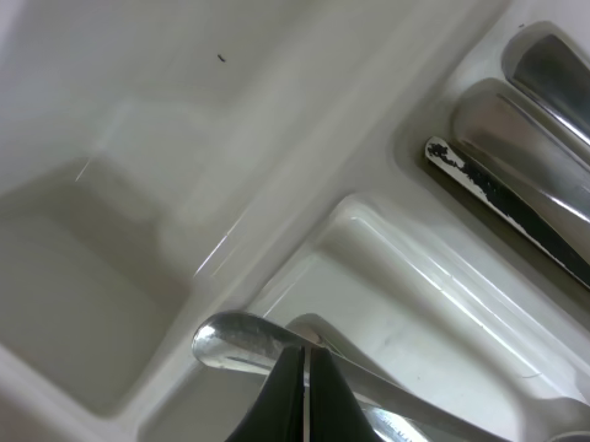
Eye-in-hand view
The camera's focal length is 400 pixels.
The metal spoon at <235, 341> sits 11.3 centimeters from the camera.
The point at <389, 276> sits 14.4 centimeters from the camera.
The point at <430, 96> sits 13.2 centimeters from the camera.
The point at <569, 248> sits 13.6 centimeters from the camera.
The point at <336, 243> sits 14.4 centimeters from the camera.
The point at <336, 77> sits 13.4 centimeters from the camera.
